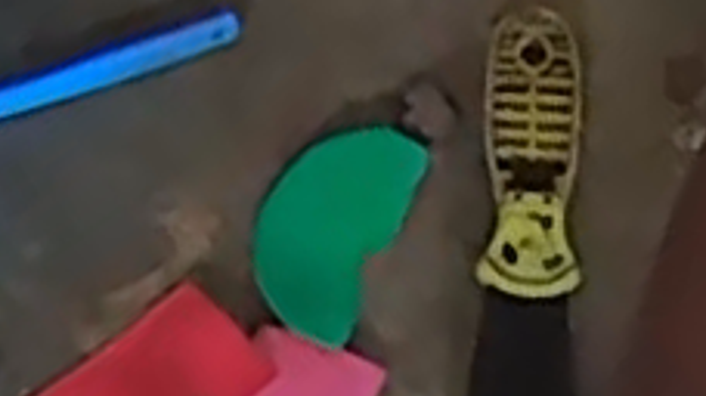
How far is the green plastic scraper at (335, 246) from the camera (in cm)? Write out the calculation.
Edge pixels: (388, 124), (291, 333)
Actual size ≈ 7.7 cm
Size in pixels = √((388 − 291)² + (333 − 124)²) = 230 px
Focal length ≈ 1820 px
Distance from the camera = focal length × actual size / size in pixels = 1820 × 7.7 / 230 = 60.9 cm
